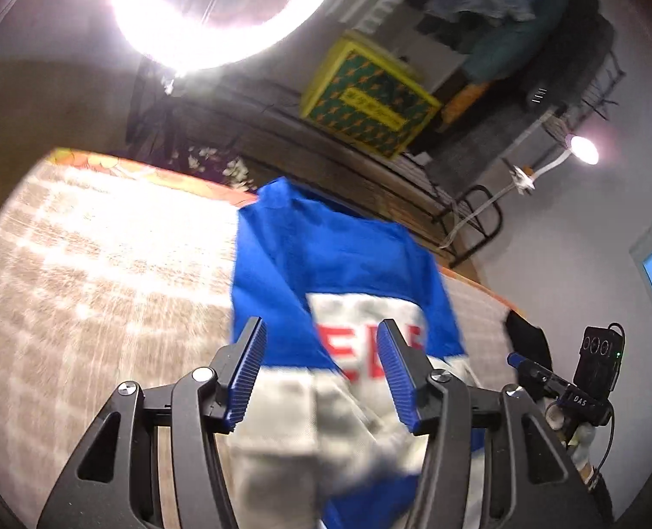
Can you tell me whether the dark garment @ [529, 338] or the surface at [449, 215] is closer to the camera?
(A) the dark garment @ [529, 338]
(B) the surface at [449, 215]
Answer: A
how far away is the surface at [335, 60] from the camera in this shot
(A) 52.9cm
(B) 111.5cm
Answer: A
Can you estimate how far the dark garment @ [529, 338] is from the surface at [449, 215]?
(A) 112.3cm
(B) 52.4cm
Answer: A
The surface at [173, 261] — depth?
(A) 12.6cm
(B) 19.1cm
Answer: B
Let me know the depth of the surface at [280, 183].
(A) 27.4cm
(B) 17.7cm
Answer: A
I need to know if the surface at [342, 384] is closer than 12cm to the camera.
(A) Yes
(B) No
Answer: B
